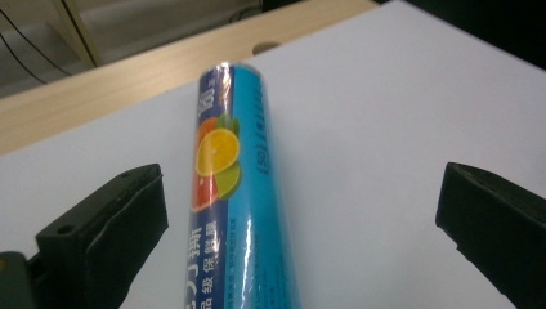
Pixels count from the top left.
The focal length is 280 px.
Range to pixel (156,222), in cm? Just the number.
8.1

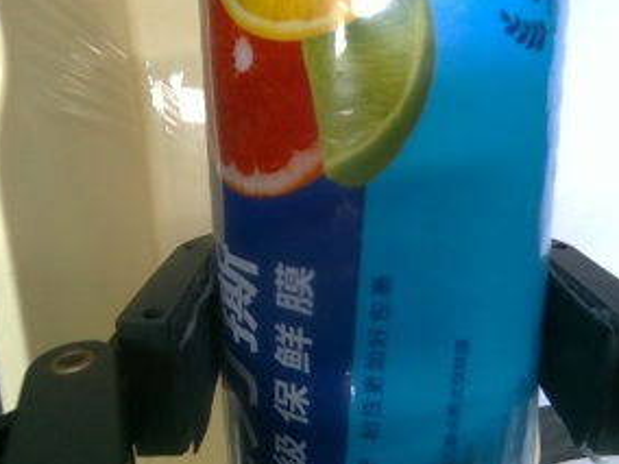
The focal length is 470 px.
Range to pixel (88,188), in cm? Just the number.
20.1

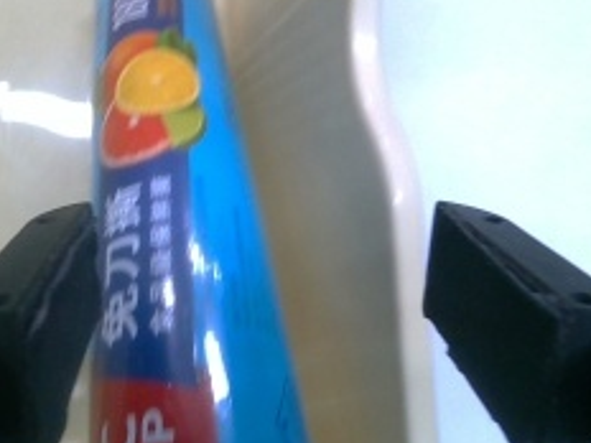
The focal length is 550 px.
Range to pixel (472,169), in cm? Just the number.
35.0

